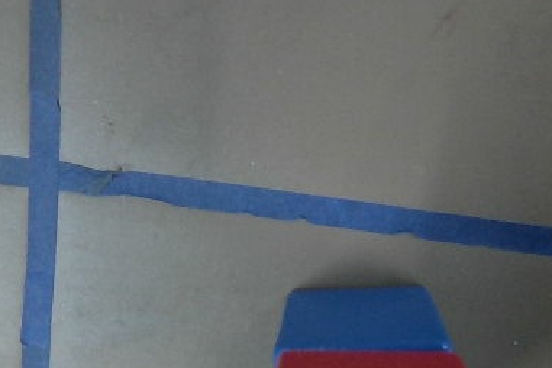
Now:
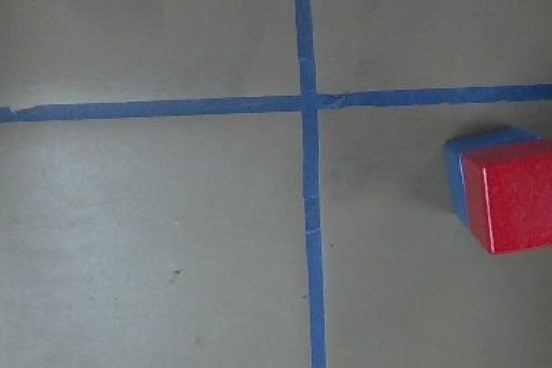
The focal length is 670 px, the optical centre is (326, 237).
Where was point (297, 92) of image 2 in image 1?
[24, 152]
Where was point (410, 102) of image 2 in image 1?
[236, 207]
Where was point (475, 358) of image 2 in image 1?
out of view
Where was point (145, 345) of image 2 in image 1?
out of view
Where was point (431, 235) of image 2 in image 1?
out of view
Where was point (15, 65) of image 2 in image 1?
out of view
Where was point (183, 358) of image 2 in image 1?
out of view
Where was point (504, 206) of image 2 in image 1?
out of view
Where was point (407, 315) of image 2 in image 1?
out of view
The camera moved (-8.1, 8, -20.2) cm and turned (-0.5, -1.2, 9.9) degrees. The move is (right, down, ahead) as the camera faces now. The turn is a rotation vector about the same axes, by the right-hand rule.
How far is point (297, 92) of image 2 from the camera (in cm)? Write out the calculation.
Match in image 1: (24, 152)
Lens distortion: small
Corrected for the turn = (24, 152) rotated by (0.5, 1.2, -9.9) degrees = (30, 198)
Shift in x = 30 - 297 = -267 px
Pixels from centre = 30 - 326 = -296 px
Depth = (focal length · move right - pixels from centre · move ahead) / shift = (670 · (-8.1) - (-296) · (-20.2)) / (-267) = (-5427 - 5979.2) / (-267) = -11406.2 / (-267) = 42.7 cm
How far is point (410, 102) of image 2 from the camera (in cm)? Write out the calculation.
Match in image 1: (236, 207)
Lens distortion: small
Corrected for the turn = (236, 207) rotated by (0.5, 1.2, -9.9) degrees = (246, 216)
Shift in x = 246 - 410 = -164 px
Pixels from centre = 246 - 326 = -80 px
Depth = (focal length · move right - pixels from centre · move ahead) / shift = (670 · (-8.1) - (-80) · (-20.2)) / (-164) = (-5427 - 1616) / (-164) = -7043 / (-164) = 42.9 cm
